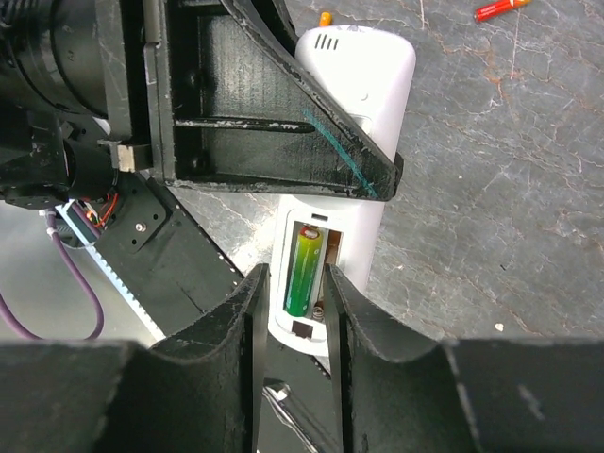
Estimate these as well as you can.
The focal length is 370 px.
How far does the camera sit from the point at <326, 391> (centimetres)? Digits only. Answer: 36.6
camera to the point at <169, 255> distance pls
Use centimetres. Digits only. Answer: 40.9
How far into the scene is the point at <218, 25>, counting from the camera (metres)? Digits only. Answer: 0.129
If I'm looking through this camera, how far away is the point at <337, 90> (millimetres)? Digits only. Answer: 132
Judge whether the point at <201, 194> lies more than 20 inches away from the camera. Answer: nope
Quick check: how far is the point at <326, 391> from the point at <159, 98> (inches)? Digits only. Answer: 12.8
